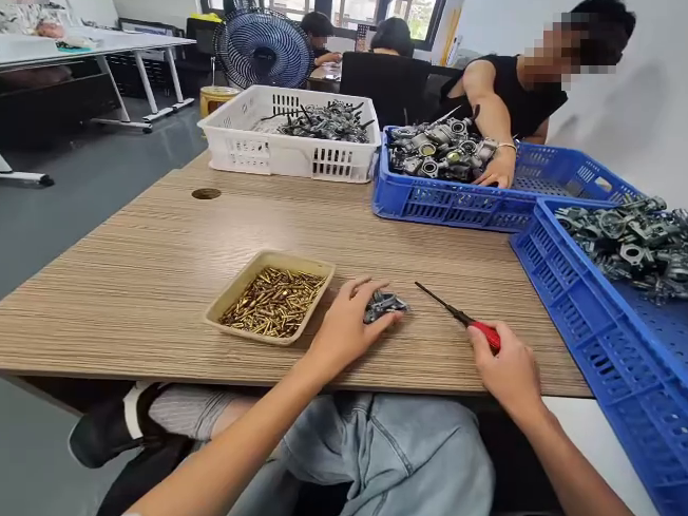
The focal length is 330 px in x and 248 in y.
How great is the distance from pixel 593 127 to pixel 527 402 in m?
1.267

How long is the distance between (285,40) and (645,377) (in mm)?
1942

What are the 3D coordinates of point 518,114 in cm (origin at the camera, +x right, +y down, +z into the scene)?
(65.6, -71.2, 114.1)

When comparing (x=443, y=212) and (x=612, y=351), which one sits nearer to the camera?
(x=612, y=351)

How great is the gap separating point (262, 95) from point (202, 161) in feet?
1.792

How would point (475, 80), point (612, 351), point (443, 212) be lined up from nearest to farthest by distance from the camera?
point (612, 351) → point (443, 212) → point (475, 80)

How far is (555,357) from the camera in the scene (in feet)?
1.596

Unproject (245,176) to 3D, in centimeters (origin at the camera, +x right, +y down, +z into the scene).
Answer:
(-24.8, -27.5, 84.7)

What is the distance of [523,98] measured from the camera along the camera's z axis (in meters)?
1.058

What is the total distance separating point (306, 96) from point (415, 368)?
1266mm

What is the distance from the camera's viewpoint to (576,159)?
37.06 inches

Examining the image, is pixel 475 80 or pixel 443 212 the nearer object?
pixel 443 212

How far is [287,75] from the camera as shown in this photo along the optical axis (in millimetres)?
1511

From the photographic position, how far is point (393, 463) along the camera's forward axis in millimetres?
412

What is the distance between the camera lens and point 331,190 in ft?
2.670

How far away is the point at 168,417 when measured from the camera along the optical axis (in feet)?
1.795

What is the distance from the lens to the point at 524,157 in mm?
1041

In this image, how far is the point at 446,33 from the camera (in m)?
3.239

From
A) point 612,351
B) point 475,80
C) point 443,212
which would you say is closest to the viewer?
point 612,351

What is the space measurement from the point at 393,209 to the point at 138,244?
18.93 inches

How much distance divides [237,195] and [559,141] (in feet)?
4.273

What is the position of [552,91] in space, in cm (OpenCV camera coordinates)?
(72.4, -76.5, 103.6)

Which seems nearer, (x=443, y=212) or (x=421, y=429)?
(x=421, y=429)
